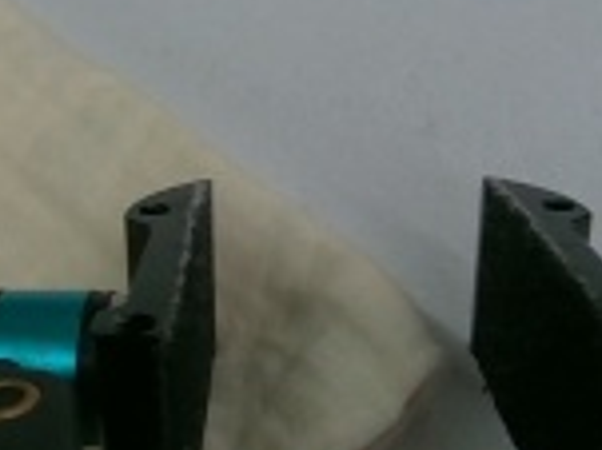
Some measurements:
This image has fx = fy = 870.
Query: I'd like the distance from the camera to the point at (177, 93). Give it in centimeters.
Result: 13.0cm
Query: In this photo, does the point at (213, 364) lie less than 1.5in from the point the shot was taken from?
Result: no
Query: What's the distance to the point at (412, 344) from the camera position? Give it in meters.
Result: 0.098m
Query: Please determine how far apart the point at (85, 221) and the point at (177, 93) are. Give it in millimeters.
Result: 33mm
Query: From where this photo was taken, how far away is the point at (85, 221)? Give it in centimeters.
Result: 10.3cm
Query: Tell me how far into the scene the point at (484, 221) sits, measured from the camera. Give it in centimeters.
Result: 9.4cm
